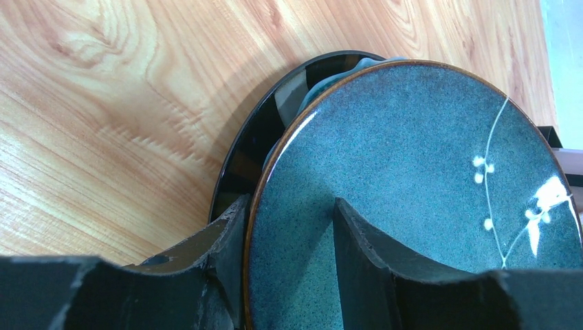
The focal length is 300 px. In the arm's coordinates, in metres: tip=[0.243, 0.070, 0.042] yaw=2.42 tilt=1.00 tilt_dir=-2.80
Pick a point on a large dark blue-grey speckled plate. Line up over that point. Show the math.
Large dark blue-grey speckled plate: pixel (412, 142)
Where the gripper would land: (294, 202)
Offset right in the picture ≈ 0.059 m
Offset up in the picture ≈ 0.032 m
Picture right, in the arm's axes = (cos(yaw), sin(yaw)) = (cos(2.42), sin(2.42)) = (-0.751, 0.661)
Picture up, in the arm's axes = (-sin(yaw), cos(yaw)) = (-0.661, -0.751)
Move = offset right × picture right + offset up × picture up = 0.059 × (-0.751, 0.661) + 0.032 × (-0.661, -0.751) = (-0.065, 0.015) m
Goal = tip + move = (0.243, 0.070) + (-0.065, 0.015) = (0.178, 0.085) m
Length of the move = √((-0.065)² + 0.015²) = 0.067 m
Lined up before the move (within 0.02 m)? 0.067 ≥ 0.02, so no
